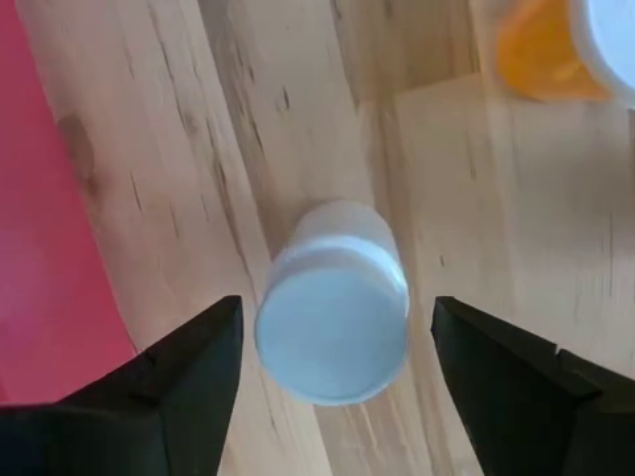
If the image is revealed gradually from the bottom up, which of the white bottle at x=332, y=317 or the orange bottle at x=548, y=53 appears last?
The orange bottle.

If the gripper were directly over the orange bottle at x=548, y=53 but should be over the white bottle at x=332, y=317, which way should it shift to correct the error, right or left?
Left.

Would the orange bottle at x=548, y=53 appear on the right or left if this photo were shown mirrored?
Left.

